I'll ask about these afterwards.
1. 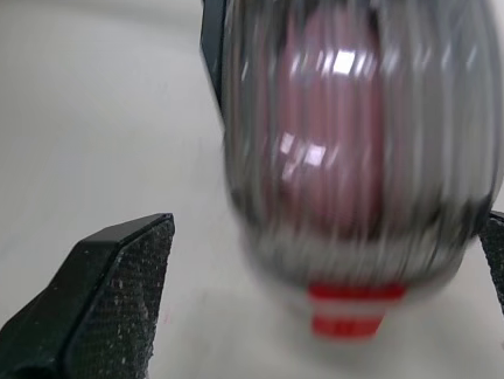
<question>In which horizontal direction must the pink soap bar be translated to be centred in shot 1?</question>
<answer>left</answer>
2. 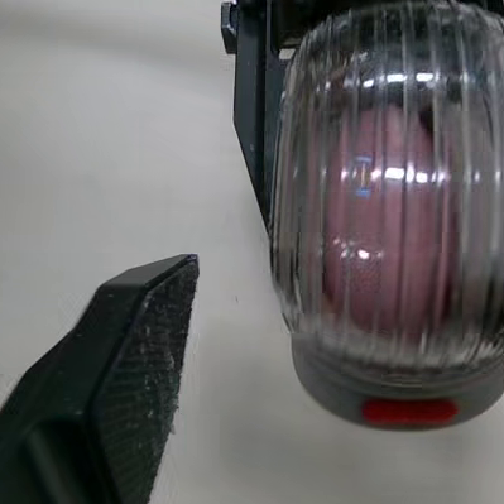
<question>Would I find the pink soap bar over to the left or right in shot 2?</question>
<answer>right</answer>
